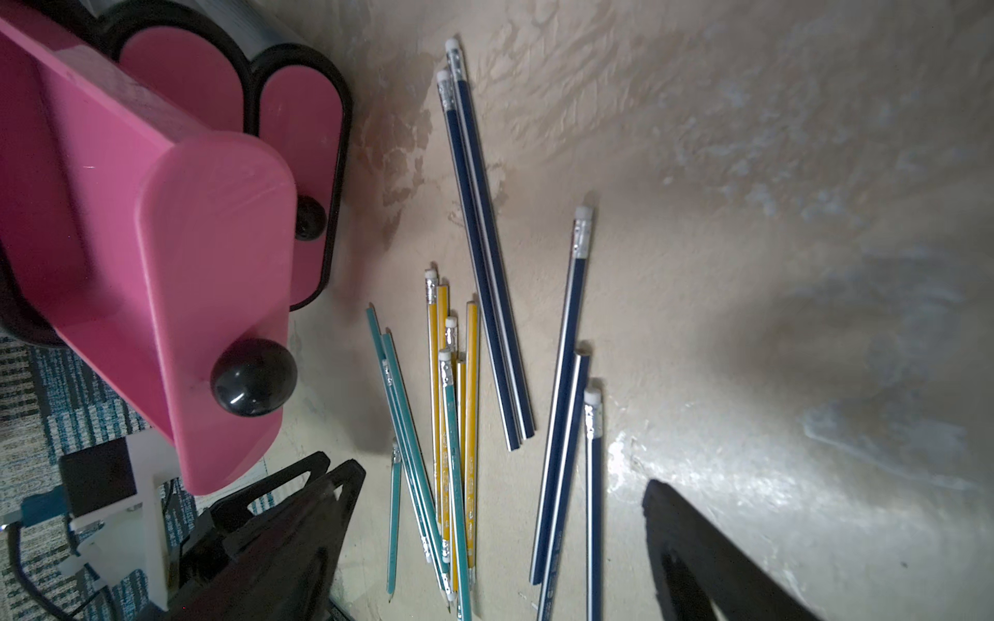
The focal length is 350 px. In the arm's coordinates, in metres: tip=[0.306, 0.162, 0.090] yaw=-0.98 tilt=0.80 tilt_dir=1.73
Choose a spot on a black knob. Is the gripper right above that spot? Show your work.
Black knob: at (253, 373)
Spot straight below the gripper: (616, 411)
Offset right in the image ≈ -0.106 m
Offset up in the image ≈ 0.017 m
Image right, in the arm's axes = (cos(yaw), sin(yaw)) = (cos(-0.98), sin(-0.98)) = (0.557, -0.830)
Image up, in the arm's axes = (-sin(yaw), cos(yaw)) = (0.830, 0.557)
Move = offset right · image right + offset up · image up = -0.106 · (0.557, -0.830) + 0.017 · (0.830, 0.557) = (-0.045, 0.097) m
New position = tip + move = (0.306, 0.162) + (-0.045, 0.097) = (0.261, 0.259) m
Distance to move = √((-0.045)² + 0.097²) = 0.107 m
Lined up (within 0.02 m)? 0.107 ≥ 0.02, so no
